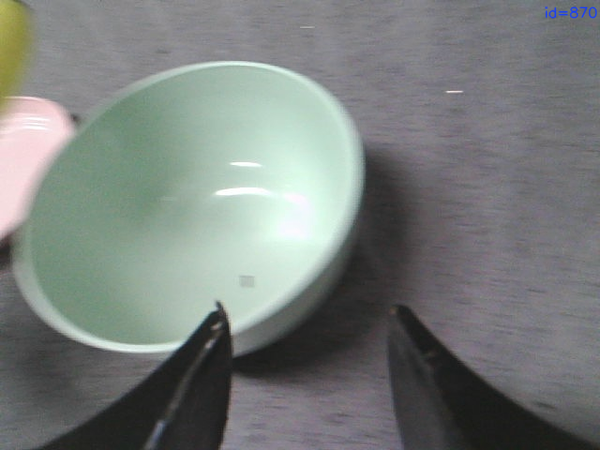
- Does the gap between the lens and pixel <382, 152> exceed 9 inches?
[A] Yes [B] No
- [A]
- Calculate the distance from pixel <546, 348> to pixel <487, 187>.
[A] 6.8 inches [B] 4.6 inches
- [B]
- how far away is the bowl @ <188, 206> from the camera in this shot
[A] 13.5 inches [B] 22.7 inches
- [A]
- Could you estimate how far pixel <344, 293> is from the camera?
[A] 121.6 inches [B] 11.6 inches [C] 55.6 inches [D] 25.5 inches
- [B]
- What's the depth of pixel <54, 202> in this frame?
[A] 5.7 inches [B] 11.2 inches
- [B]
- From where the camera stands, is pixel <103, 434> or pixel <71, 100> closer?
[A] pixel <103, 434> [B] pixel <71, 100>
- [A]
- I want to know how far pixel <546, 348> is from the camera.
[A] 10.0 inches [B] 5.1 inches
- [A]
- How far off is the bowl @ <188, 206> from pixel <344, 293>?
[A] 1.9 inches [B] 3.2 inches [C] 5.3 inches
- [C]
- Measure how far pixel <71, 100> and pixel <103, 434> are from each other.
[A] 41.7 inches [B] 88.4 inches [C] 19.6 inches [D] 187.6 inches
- [C]
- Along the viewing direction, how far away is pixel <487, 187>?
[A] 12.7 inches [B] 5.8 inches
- [A]
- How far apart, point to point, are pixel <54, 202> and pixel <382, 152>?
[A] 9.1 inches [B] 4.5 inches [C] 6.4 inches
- [A]
